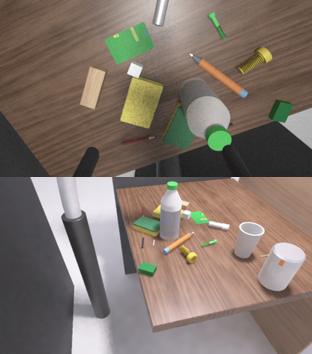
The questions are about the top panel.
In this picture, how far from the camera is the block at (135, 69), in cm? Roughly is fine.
38 centimetres

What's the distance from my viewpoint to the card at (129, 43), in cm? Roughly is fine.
38 centimetres

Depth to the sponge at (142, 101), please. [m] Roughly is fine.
0.39 metres

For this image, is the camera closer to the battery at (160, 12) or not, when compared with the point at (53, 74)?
yes

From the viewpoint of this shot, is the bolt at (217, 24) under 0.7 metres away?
yes

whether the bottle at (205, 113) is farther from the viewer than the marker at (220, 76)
no

